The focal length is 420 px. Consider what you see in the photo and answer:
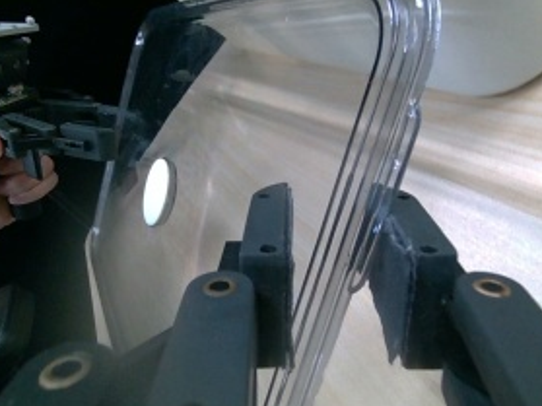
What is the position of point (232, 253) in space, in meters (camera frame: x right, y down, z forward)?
(-0.008, 0.010, 0.087)

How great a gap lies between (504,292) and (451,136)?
0.10 meters

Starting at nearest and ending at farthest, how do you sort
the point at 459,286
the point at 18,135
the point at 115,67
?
the point at 459,286 → the point at 18,135 → the point at 115,67

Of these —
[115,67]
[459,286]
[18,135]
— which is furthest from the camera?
[115,67]

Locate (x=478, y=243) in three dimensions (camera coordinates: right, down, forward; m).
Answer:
(0.064, 0.013, 0.127)

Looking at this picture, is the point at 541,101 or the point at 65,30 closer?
the point at 541,101

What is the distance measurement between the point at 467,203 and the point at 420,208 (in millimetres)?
56

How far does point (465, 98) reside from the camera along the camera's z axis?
0.16 meters

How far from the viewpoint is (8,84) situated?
13.75 inches

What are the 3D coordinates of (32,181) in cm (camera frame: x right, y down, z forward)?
(-20.0, -1.8, 36.1)

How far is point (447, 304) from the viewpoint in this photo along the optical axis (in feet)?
0.23

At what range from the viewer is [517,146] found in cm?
13.2

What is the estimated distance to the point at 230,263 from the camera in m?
0.09

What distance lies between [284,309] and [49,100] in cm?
36.2

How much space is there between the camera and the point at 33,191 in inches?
14.44

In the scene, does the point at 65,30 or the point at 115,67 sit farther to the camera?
the point at 115,67

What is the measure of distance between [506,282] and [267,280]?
0.132ft

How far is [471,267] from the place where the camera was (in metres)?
0.12

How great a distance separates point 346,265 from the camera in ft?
0.29

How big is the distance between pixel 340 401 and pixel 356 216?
0.08 m

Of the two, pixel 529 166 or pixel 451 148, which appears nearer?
pixel 529 166

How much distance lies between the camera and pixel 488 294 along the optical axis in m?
0.07

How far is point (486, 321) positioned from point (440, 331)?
0.01 m
